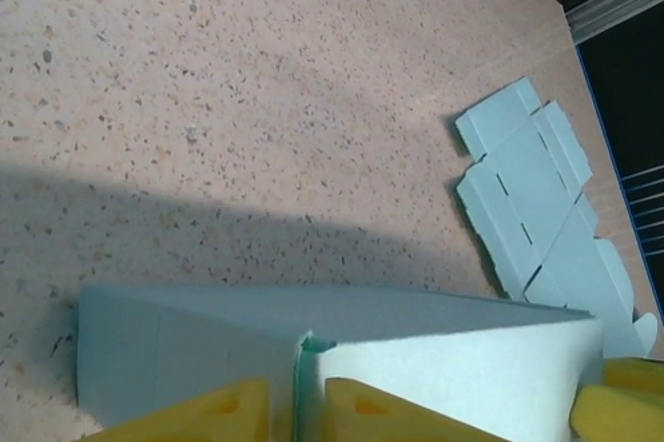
Is less or more of the blanks located at <543, 210> found on the photo's right half than on its left half?
more
After exchanging the two side halves of this picture, would the left half contain the blanks located at <543, 210>?
yes
